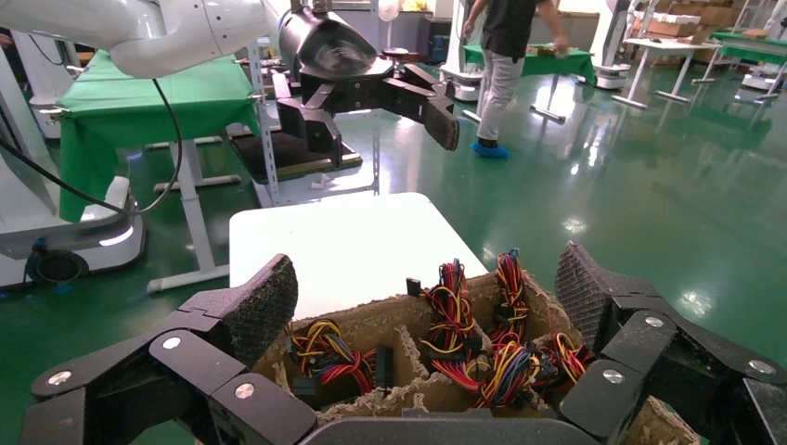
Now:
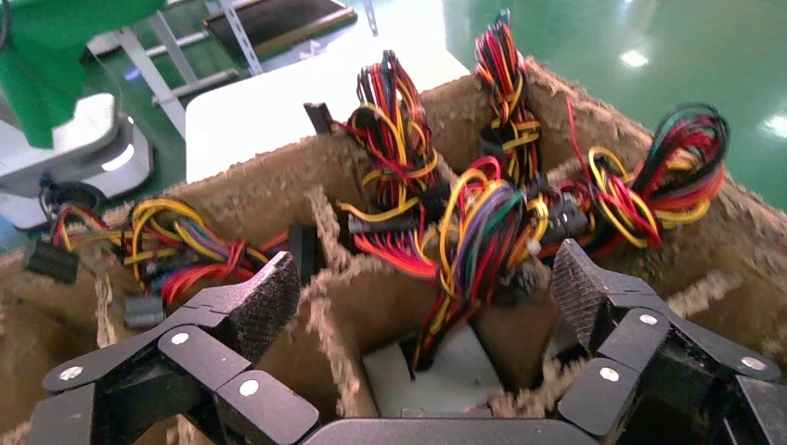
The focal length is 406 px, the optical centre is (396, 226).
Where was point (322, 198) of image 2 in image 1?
[407, 333]
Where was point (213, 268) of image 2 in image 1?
[348, 367]
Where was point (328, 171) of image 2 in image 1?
[408, 316]
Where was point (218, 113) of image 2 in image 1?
[258, 230]
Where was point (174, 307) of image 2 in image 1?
[320, 387]
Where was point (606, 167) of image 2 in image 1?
[565, 344]
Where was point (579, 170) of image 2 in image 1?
[549, 340]
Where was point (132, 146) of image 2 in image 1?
[132, 228]
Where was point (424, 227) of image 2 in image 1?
[469, 360]
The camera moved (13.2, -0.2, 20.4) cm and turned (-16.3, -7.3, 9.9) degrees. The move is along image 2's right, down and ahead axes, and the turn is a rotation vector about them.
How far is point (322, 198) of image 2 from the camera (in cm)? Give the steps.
Match in image 1: (407, 333)
Lens distortion: small
Corrected for the turn = (407, 333) rotated by (16.3, 7.3, -9.9) degrees = (466, 208)
Parallax in x = 466 − 322 = 144 px
Pixels from centre = 466 − 396 = 70 px
Depth = (focal length × move right − pixels from centre × move ahead) ÷ parallax = (406 × 13.2 − 70 × 20.4) ÷ 144 = (5359.2 − 1428) ÷ 144 = 3931.2 ÷ 144 = 27.3 cm
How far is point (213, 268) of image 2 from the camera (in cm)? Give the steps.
Match in image 1: (348, 367)
Lens distortion: small
Corrected for the turn = (348, 367) rotated by (16.3, 7.3, -9.9) degrees = (415, 248)
Parallax in x = 415 − 213 = 202 px
Pixels from centre = 415 − 396 = 19 px
Depth = (focal length × move right − pixels from centre × move ahead) ÷ parallax = (406 × 13.2 − 19 × 20.4) ÷ 202 = (5359.2 − 387.6) ÷ 202 = 4971.6 ÷ 202 = 24.6 cm
